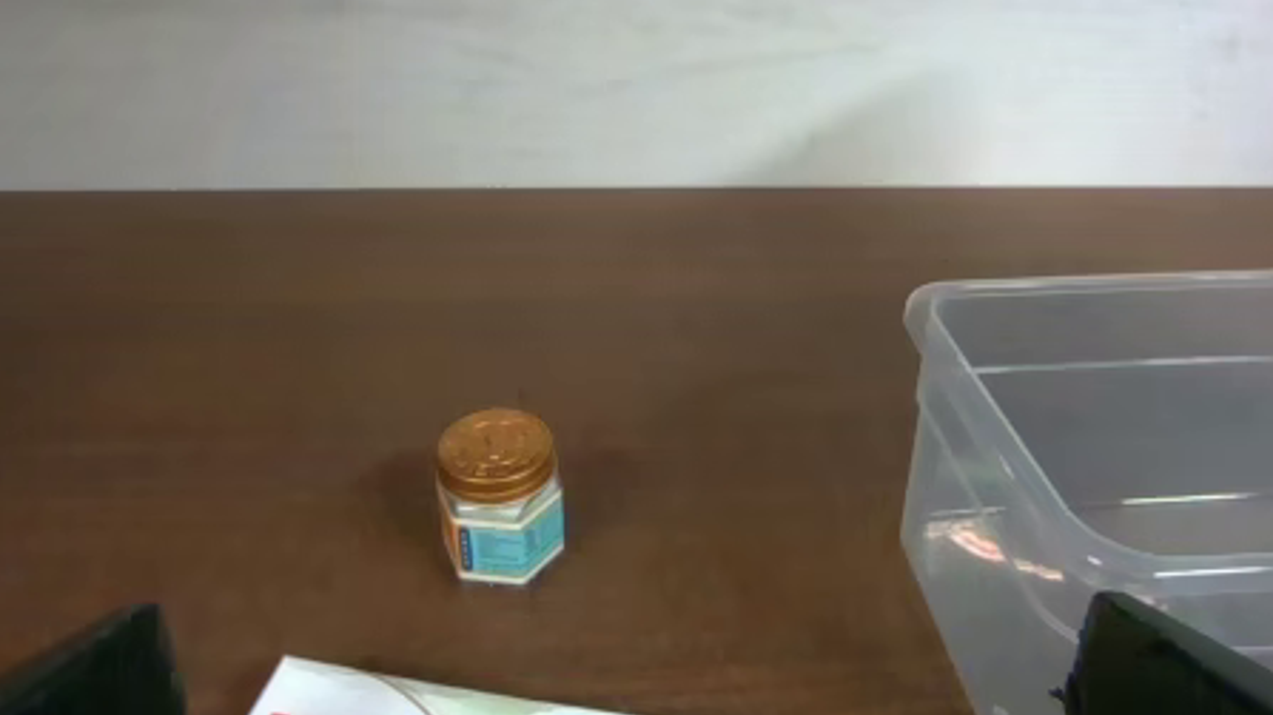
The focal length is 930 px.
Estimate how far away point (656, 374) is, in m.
0.439
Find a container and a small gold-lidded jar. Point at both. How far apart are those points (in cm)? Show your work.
Container: at (1237, 445), depth ~ 35.2 cm
Small gold-lidded jar: at (496, 448), depth ~ 31.0 cm
Offset across the image ~ 27.7 cm
Depth offset = 35.2 - 31.0 = 4.2 cm
Distance = sqrt(offset across the image**2 + depth offset**2) = sqrt(27.7**2 + 4.2**2) = 28.0 cm
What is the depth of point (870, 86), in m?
0.602
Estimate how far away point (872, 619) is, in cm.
31.3
